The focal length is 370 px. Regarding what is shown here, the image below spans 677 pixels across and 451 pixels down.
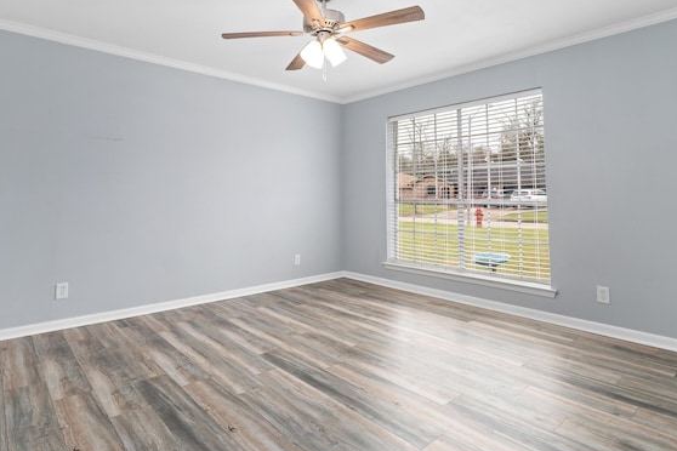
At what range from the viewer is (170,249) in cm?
373

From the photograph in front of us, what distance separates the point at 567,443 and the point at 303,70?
12.5 ft

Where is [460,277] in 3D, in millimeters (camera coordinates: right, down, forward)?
(1315, 557, 4113)

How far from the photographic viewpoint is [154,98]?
3587 mm

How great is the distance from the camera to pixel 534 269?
364cm

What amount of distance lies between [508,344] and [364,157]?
9.76 feet

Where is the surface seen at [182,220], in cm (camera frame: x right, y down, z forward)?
(-164, -6, 381)

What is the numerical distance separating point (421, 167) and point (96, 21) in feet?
11.6

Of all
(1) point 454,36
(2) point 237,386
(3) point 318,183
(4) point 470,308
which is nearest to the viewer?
(2) point 237,386

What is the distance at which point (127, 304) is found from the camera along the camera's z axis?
346 centimetres

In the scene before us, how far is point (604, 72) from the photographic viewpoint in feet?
10.3

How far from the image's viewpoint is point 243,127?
4.26 m

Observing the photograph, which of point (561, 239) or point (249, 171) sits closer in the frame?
point (561, 239)

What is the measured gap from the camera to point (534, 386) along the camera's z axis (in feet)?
7.46

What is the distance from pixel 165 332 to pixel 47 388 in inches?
38.6

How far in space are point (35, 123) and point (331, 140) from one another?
10.9 ft

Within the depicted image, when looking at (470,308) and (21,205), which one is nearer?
(21,205)

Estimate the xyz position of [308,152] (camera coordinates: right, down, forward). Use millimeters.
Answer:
(-408, -988, 4938)

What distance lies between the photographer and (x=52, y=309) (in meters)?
3.06

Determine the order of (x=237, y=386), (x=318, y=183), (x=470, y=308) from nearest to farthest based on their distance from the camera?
(x=237, y=386), (x=470, y=308), (x=318, y=183)

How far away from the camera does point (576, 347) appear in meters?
2.87

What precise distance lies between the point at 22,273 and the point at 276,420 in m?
2.57

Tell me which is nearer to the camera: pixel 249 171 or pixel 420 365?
pixel 420 365
